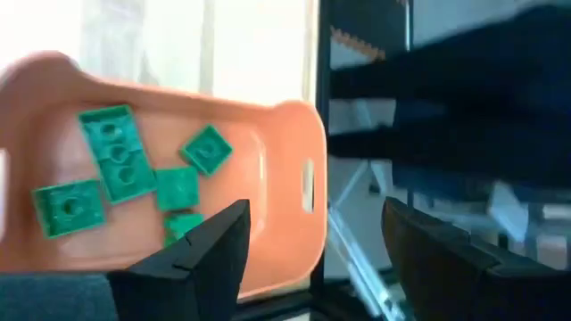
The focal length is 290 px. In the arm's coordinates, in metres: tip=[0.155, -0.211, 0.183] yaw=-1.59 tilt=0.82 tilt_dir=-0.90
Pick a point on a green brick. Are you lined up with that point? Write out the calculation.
Green brick: at (207, 151)
Going straight down, the gripper lands at: (177, 207)
Offset right in the image ≈ 0.021 m
Offset up in the image ≈ 0.047 m
Image right, in the arm's axes = (cos(yaw), sin(yaw)) = (cos(-1.59), sin(-1.59)) = (-0.019, -1.000)
Image up, in the arm's axes = (-sin(yaw), cos(yaw)) = (1.000, -0.019)
Move = offset right × image right + offset up × image up = 0.021 × (-0.019, -1.000) + 0.047 × (1.000, -0.019) = (0.047, -0.022) m
Target = tip + move = (0.155, -0.211) + (0.047, -0.022) = (0.202, -0.233) m
Distance to move = √(0.047² + (-0.022)²) = 0.052 m
Lined up (within 0.02 m)? 0.052 ≥ 0.02, so no
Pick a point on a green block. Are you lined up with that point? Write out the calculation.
Green block: at (108, 124)
Going straight down, the gripper lands at: (177, 207)
Offset right in the image ≈ -0.052 m
Offset up in the image ≈ 0.057 m
Image right, in the arm's axes = (cos(yaw), sin(yaw)) = (cos(-1.59), sin(-1.59)) = (-0.019, -1.000)
Image up, in the arm's axes = (-sin(yaw), cos(yaw)) = (1.000, -0.019)
Move = offset right × image right + offset up × image up = -0.052 × (-0.019, -1.000) + 0.057 × (1.000, -0.019) = (0.058, 0.051) m
Target = tip + move = (0.155, -0.211) + (0.058, 0.051) = (0.213, -0.160) m
Distance to move = √(0.058² + 0.051²) = 0.077 m
Lined up (within 0.02 m)? 0.077 ≥ 0.02, so no
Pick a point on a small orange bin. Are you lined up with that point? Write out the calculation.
Small orange bin: at (277, 163)
Going straight down, the gripper lands at: (177, 207)
Offset right in the image ≈ 0.090 m
Offset up in the image ≈ 0.042 m
Image right, in the arm's axes = (cos(yaw), sin(yaw)) = (cos(-1.59), sin(-1.59)) = (-0.019, -1.000)
Image up, in the arm's axes = (-sin(yaw), cos(yaw)) = (1.000, -0.019)
Move = offset right × image right + offset up × image up = 0.090 × (-0.019, -1.000) + 0.042 × (1.000, -0.019) = (0.040, -0.091) m
Target = tip + move = (0.155, -0.211) + (0.040, -0.091) = (0.195, -0.302) m
Distance to move = √(0.040² + (-0.091)²) = 0.099 m
Lined up (within 0.02 m)? 0.099 ≥ 0.02, so no
